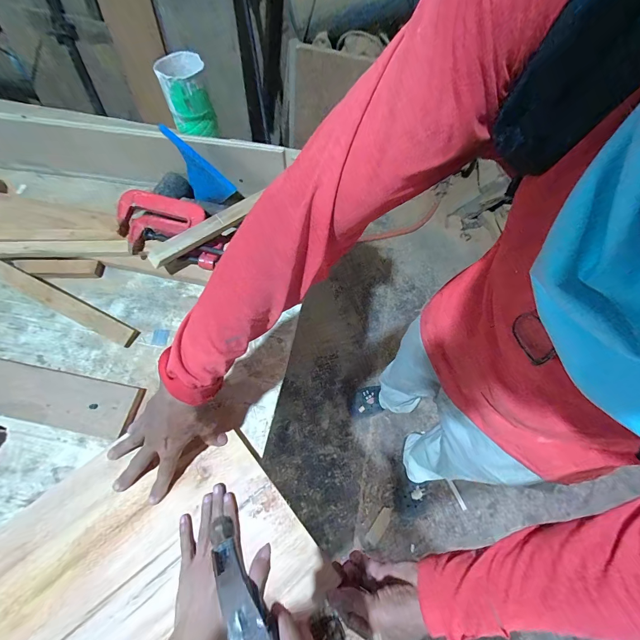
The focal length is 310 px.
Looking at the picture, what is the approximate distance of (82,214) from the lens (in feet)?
2.092

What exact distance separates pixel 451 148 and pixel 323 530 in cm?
130.0

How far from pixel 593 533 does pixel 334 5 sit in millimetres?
1632

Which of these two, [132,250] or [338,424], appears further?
[338,424]

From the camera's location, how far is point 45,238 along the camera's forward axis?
59.9 centimetres

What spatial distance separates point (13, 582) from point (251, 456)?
0.317 m

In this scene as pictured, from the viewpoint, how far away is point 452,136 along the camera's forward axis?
8.33 inches

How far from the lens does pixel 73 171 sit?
2.274 ft

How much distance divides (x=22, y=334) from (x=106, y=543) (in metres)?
0.385

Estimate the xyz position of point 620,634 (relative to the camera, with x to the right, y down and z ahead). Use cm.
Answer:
(24.8, 25.9, 26.0)

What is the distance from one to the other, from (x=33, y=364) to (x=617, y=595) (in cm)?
78.8

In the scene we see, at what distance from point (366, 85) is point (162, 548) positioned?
1.840ft

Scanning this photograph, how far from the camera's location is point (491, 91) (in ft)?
0.631

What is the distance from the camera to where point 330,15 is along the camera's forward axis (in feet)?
3.937

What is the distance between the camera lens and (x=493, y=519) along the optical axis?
1.207 metres

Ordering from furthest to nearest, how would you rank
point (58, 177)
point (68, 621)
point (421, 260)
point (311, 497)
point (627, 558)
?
point (421, 260), point (311, 497), point (58, 177), point (68, 621), point (627, 558)

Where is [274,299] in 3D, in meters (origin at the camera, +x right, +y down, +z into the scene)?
(-0.046, -0.020, 0.316)

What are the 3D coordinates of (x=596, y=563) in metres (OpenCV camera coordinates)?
(0.239, 0.211, 0.273)

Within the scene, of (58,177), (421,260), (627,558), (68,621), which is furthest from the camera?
(421,260)

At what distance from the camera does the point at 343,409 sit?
1.332 meters

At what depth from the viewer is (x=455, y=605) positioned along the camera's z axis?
0.336 meters

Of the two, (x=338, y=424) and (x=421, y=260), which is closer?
(x=338, y=424)
